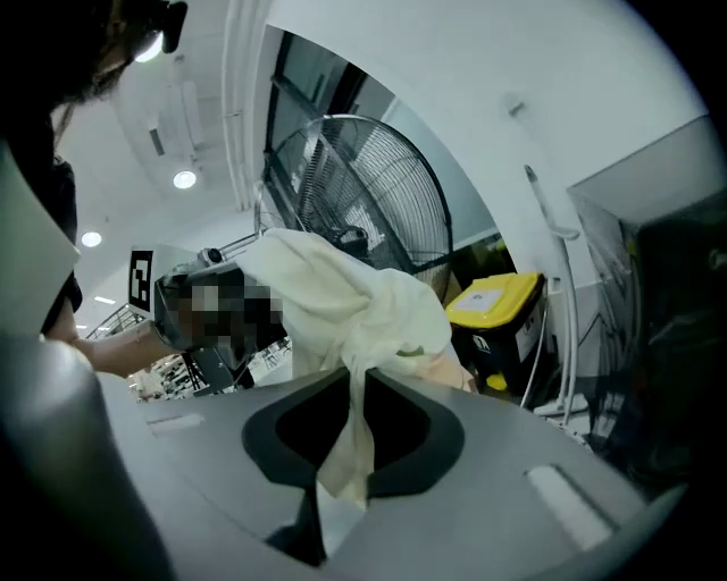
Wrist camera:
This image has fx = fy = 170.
3D dist the spot at [433, 142] to the spot at [489, 342] = 127 centimeters
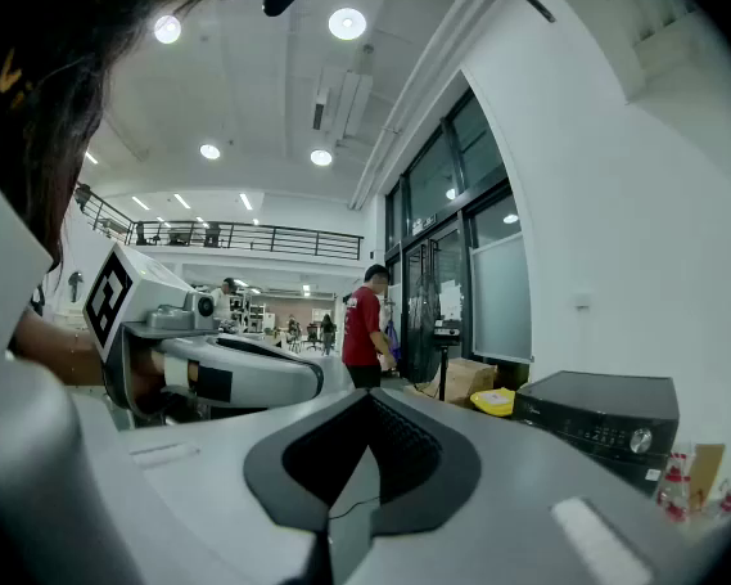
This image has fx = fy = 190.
3D dist the spot at [296, 185] to the spot at [441, 205] = 406 centimeters
